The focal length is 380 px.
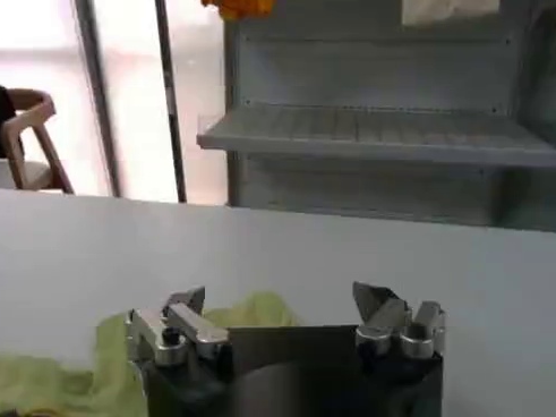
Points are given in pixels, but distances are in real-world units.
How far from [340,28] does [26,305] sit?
116.2cm

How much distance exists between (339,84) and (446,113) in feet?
1.159

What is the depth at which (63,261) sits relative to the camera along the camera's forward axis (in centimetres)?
35.0

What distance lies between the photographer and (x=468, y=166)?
125.6 centimetres

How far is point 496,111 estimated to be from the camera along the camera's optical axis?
1.195 m

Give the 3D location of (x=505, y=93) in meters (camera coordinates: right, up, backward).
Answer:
(0.707, 0.356, -1.172)

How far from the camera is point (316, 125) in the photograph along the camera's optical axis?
3.557 feet

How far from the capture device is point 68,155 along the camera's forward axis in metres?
1.899

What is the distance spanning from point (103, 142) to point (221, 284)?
1.690m

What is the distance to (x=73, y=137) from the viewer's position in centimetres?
184.7

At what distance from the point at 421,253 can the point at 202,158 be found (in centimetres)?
140.2

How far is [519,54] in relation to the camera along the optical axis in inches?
44.23

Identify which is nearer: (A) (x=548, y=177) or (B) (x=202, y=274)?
(B) (x=202, y=274)

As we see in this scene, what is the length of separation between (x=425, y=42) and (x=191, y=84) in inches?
35.37

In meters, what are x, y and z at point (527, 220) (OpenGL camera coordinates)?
(0.717, -0.034, -1.080)

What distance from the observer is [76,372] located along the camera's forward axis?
23.4 centimetres

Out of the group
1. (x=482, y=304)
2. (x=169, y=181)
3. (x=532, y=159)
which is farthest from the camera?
(x=169, y=181)

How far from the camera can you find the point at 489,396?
0.724ft

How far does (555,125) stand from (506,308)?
3.217 ft

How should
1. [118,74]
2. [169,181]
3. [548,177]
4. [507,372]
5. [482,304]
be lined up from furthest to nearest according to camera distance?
[169,181] → [118,74] → [548,177] → [482,304] → [507,372]

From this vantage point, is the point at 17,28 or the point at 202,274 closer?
the point at 202,274

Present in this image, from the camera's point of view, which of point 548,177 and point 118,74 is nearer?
point 548,177

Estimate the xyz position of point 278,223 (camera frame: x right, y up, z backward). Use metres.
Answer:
(0.000, -0.017, -0.419)
